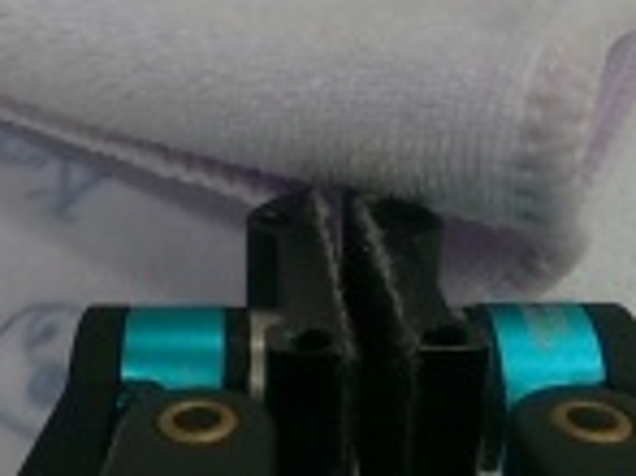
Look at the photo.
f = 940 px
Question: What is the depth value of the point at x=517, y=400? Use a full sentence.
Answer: The estimated depth of the point at x=517, y=400 from the camera is 82 mm.

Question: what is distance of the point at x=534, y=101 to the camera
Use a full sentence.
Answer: The image puts the point at x=534, y=101 at a depth of 100 mm.

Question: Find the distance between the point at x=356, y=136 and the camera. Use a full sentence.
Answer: The estimated depth of the point at x=356, y=136 from the camera is 108 mm.

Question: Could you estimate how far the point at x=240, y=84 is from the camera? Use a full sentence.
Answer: Relative to the camera, the point at x=240, y=84 sits at a depth of 115 mm.

